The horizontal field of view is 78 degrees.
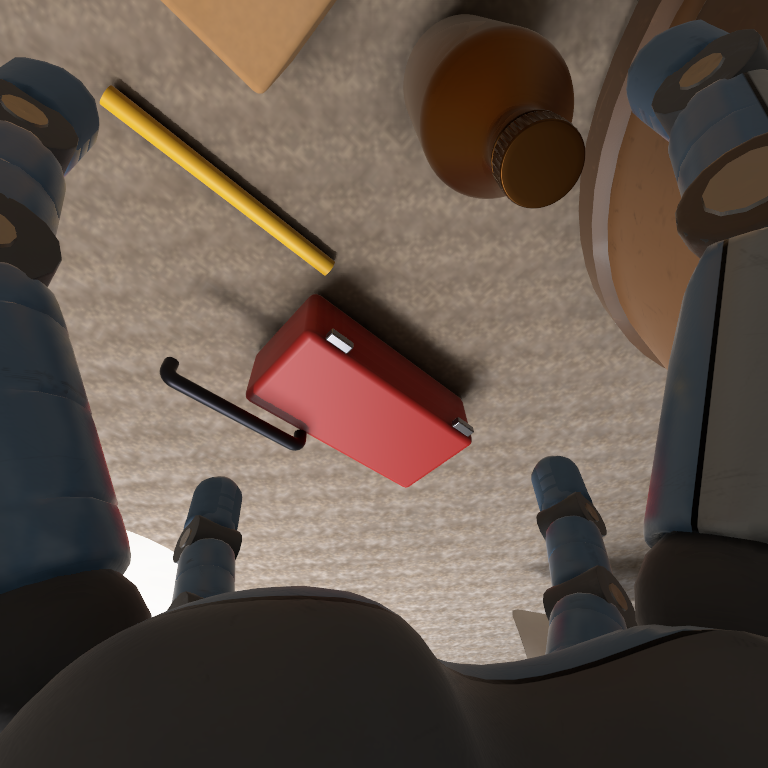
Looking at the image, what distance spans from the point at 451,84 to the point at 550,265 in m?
0.315

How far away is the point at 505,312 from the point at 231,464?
1.572 feet

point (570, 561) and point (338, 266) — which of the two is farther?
point (338, 266)

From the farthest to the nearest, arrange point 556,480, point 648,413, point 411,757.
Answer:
point 648,413 > point 556,480 > point 411,757

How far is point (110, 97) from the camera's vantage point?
41.0cm

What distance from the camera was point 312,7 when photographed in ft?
0.874

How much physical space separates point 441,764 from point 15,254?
0.085 metres

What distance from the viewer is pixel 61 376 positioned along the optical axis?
65 millimetres

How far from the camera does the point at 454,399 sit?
65.2 cm

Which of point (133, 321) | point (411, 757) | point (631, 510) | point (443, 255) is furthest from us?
point (631, 510)

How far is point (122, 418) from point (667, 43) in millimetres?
732

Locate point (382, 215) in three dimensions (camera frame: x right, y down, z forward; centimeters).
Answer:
(-0.2, -18.0, 50.5)

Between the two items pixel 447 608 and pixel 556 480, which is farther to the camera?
pixel 447 608

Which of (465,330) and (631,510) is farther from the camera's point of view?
(631,510)

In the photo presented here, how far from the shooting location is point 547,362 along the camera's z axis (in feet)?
2.115

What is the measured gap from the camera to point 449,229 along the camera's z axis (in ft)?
1.700

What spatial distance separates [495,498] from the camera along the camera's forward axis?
84.0cm

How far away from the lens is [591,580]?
154 mm

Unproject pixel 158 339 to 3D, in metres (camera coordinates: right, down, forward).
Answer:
(-0.284, -0.056, 0.594)

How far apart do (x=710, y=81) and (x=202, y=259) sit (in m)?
0.518

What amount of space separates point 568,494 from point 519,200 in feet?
0.483

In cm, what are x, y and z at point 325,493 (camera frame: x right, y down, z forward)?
(-10.0, 18.8, 81.0)

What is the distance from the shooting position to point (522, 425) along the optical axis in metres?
0.722
